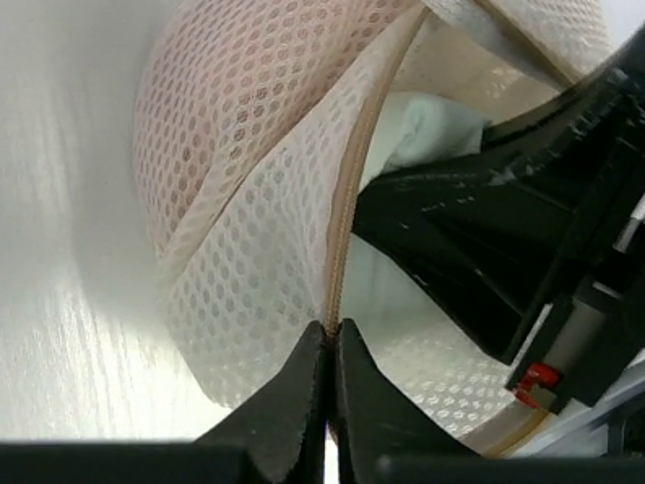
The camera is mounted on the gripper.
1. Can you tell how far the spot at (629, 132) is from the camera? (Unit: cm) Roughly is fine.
13 cm.
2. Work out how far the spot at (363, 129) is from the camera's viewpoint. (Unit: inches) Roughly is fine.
6 in.
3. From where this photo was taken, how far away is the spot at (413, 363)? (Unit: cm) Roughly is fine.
19 cm.
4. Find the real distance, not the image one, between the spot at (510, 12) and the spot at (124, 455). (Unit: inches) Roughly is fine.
7 in.
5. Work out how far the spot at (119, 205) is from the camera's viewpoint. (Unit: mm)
203 mm.
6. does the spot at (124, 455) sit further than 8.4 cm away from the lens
No.
